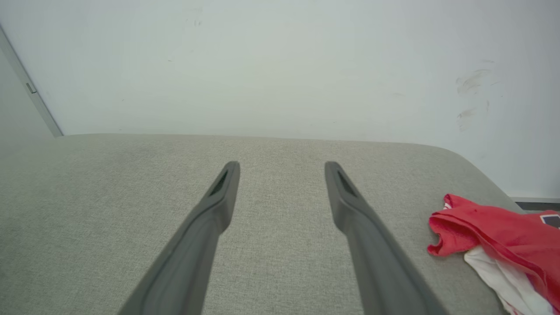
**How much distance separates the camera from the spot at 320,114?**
The z-distance from the camera to the spot at 320,114 is 0.645 m.

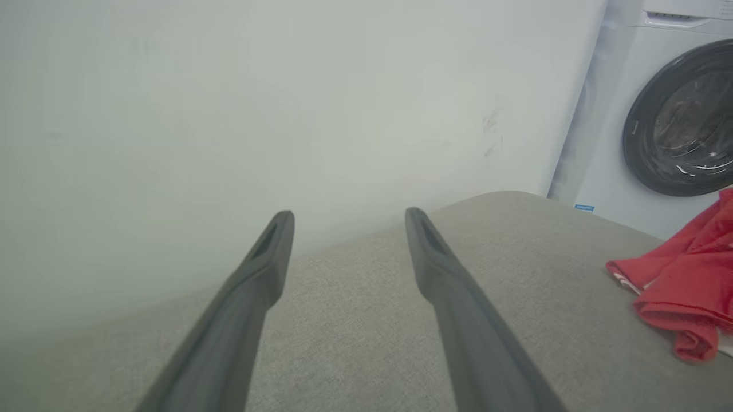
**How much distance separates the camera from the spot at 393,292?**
The z-distance from the camera to the spot at 393,292 is 0.298 m.

